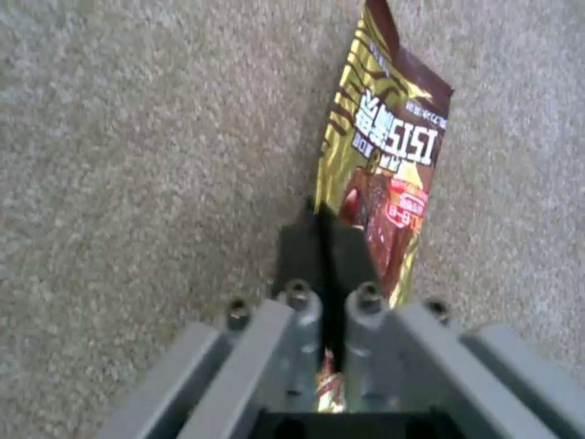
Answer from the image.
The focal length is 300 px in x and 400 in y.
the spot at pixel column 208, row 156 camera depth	13.1 cm.
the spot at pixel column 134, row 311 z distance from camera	11.6 cm.
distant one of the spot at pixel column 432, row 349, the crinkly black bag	No crinkly black bag in this image.
